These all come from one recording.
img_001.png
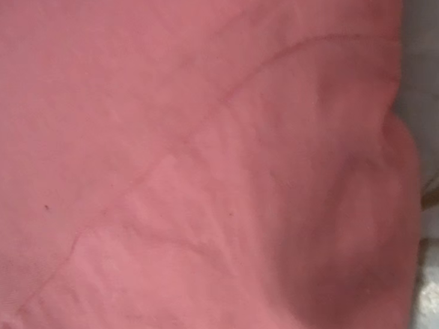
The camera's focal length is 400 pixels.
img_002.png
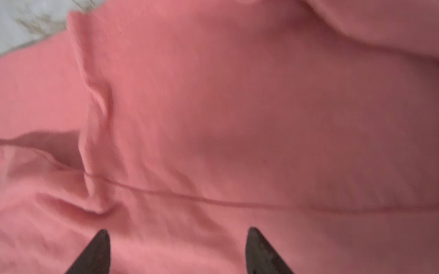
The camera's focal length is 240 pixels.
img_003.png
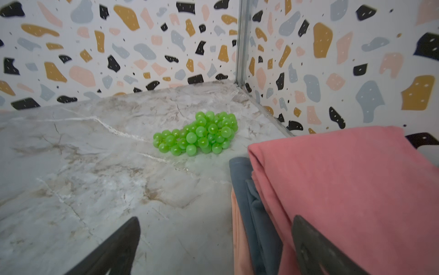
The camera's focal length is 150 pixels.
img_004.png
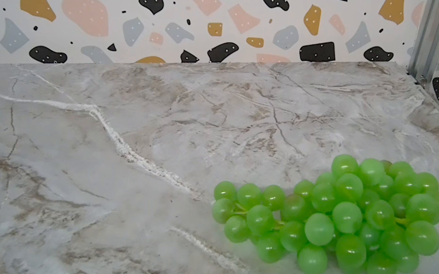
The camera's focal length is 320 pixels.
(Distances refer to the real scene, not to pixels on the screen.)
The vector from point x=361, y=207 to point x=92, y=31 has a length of 43.5 cm.
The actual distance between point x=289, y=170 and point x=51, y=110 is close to 27.3 cm.
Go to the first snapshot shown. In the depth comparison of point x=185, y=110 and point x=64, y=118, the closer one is point x=185, y=110.
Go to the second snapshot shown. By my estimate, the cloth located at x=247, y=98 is 13.5 cm from the camera.
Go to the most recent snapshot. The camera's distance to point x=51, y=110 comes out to 39.1 cm.
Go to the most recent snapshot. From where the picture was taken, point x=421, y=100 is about 36.6 cm away.
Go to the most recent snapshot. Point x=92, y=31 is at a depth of 48.7 cm.
